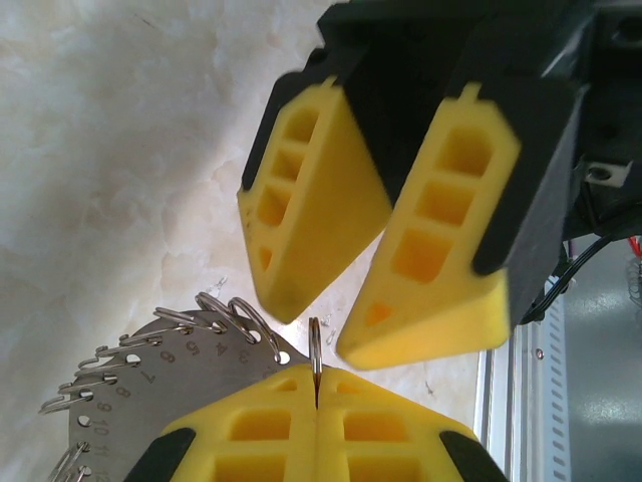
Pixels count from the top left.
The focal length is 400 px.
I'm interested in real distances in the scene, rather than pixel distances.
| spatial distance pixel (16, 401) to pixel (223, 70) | 21 cm |
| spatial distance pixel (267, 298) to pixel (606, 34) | 10 cm |
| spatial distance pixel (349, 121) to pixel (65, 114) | 16 cm |
